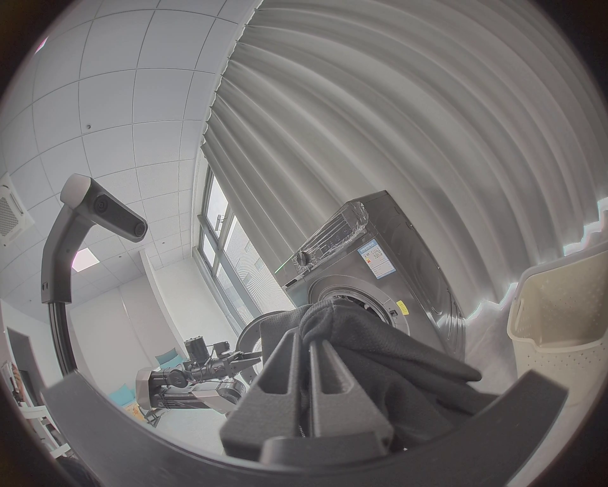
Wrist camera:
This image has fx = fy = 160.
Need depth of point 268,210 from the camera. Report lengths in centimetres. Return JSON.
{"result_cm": 129.9}
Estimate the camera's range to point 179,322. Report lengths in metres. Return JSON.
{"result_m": 2.858}
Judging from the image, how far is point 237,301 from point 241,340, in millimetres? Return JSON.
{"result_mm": 2931}
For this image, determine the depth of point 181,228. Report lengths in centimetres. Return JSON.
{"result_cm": 292.5}
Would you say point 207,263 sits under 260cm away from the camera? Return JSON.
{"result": false}
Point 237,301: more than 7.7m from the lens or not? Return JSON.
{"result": false}
